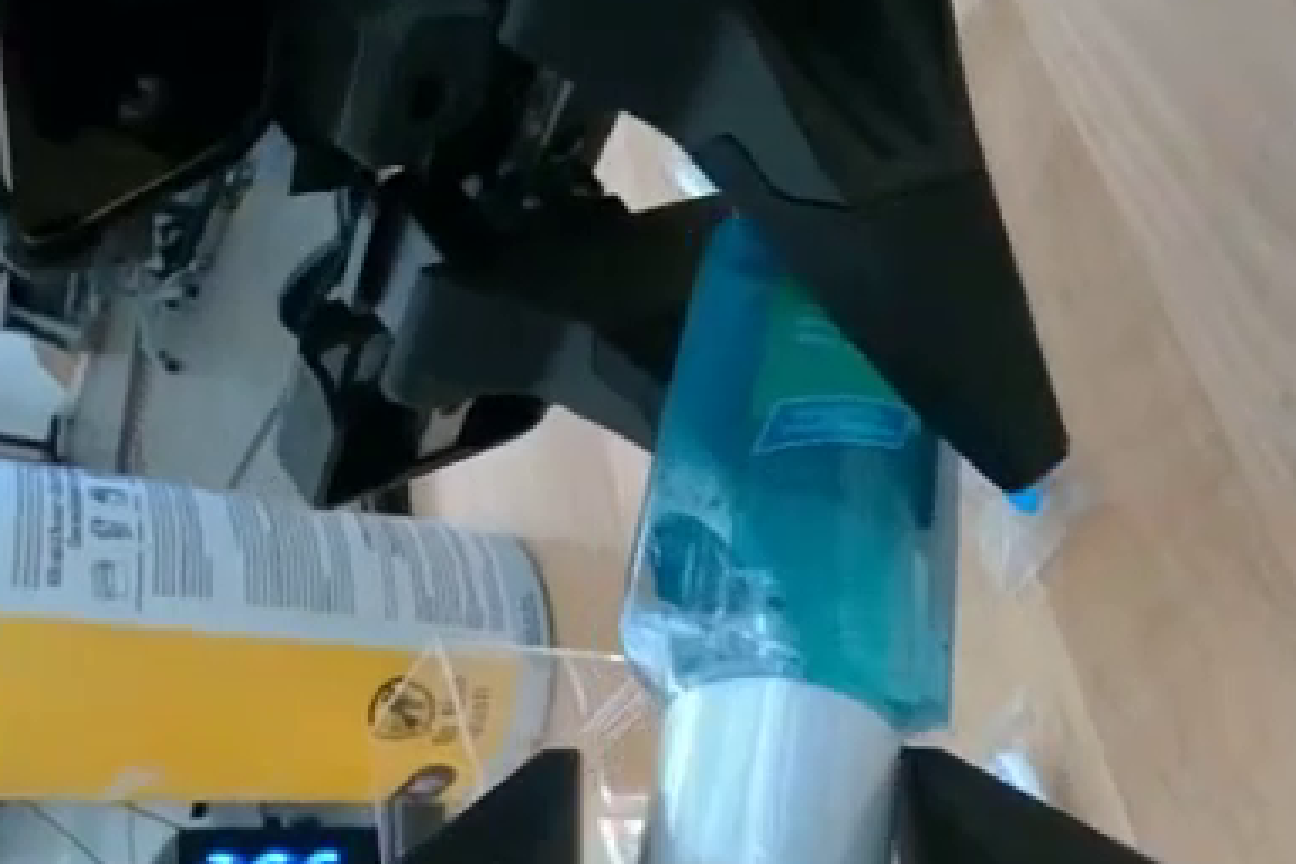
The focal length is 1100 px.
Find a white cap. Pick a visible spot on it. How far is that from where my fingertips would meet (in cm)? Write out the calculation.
Where the fingertips would meet: at (734, 786), depth ≈ 11.0 cm
White cap: at (771, 831), depth ≈ 9.5 cm
Ahead = object depth - fingertip depth = 9.5 - 11.0 = -1.5 cm
Right of the fingertips ≈ 0.2 cm
Down from the fingertips ≈ 0.2 cm
Distance = sqrt(ahead^2 + right^2 + down^2) = sqrt((-1.5)^2 + 0.2^2 + 0.2^2) = 1.5 cm
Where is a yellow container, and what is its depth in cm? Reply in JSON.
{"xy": [146, 639], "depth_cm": 32.3}
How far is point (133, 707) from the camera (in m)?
0.326
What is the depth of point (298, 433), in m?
0.190
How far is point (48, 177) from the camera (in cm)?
11.9
